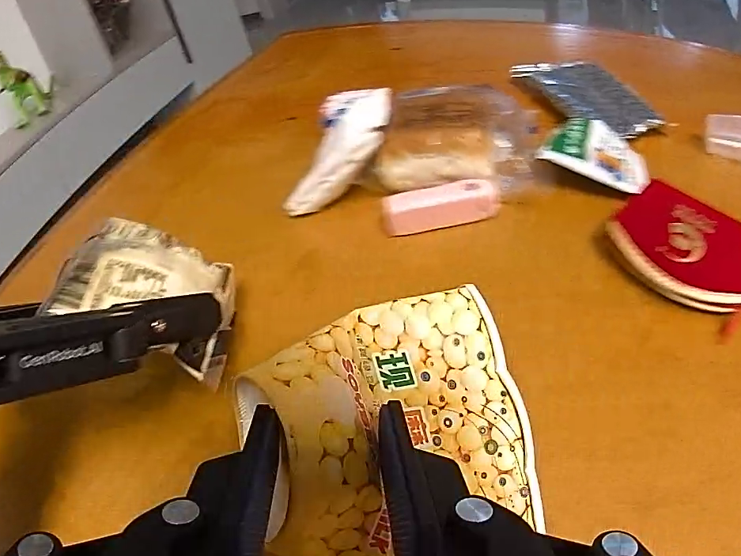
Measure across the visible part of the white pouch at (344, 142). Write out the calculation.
Physical span ~ 8.7 cm
Edge pixels: (319, 211), (365, 89)
Span in the image = sqrt((365 - 319)**2 + (211 - 89)**2) = 130 px
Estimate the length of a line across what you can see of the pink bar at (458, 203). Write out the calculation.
Physical span ~ 7.3 cm
Edge pixels: (383, 218), (501, 195)
Span in the image = sqrt((501 - 383)**2 + (218 - 195)**2) = 120 px
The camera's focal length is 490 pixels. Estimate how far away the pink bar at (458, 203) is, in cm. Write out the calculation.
Distance = focal length * physical span / span in the image = 490 * 7.3 / 120 = 29.8 cm
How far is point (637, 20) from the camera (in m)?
1.77
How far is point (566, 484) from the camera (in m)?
0.17
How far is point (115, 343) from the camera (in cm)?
15.1
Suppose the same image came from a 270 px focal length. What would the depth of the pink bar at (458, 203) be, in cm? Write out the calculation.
Distance = focal length * physical span / span in the image = 270 * 7.3 / 120 = 16.4 cm
